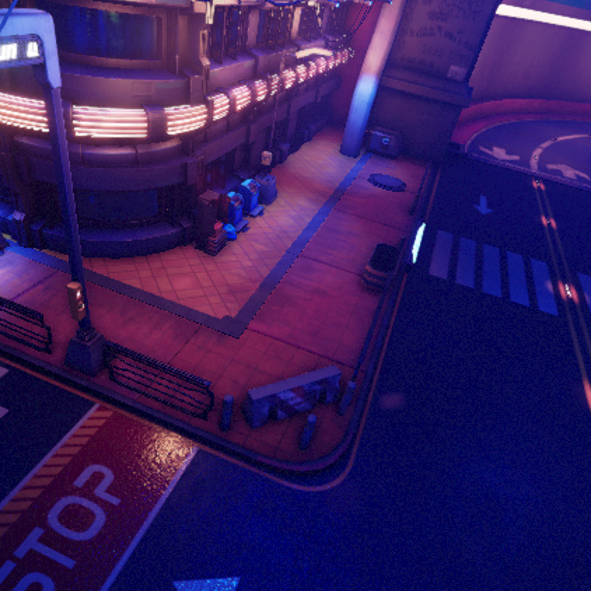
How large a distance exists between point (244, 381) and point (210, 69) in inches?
394

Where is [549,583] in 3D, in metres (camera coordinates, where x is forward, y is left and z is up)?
(8.76, -5.07, -5.78)

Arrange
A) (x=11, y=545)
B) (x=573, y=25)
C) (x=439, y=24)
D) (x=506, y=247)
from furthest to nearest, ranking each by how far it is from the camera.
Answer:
(x=573, y=25) > (x=439, y=24) > (x=506, y=247) > (x=11, y=545)

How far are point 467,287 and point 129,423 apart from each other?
44.5 feet

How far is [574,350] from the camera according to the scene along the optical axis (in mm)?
15757

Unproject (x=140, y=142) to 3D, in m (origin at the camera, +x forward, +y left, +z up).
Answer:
(13.53, 4.63, 4.49)

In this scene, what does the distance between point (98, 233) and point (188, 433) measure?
7902mm

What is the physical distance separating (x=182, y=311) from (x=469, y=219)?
16.8 metres

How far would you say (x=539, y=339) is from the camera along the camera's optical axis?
15.9m

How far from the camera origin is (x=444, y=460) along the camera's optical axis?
425 inches

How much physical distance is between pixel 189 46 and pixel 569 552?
51.9ft

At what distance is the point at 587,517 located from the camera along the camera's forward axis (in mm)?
10238

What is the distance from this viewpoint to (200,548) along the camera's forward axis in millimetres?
7943

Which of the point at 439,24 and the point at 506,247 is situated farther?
the point at 439,24

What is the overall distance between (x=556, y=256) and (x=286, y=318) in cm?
1507

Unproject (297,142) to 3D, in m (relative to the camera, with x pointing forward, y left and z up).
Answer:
(28.05, -0.04, 9.12)

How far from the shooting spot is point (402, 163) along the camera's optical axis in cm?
2871

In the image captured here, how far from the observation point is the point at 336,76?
31189 mm

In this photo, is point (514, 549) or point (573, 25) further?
point (573, 25)

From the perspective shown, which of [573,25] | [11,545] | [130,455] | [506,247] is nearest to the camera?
[11,545]

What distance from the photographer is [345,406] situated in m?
10.8

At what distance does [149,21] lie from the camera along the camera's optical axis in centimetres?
1234

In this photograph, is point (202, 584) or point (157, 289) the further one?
point (157, 289)
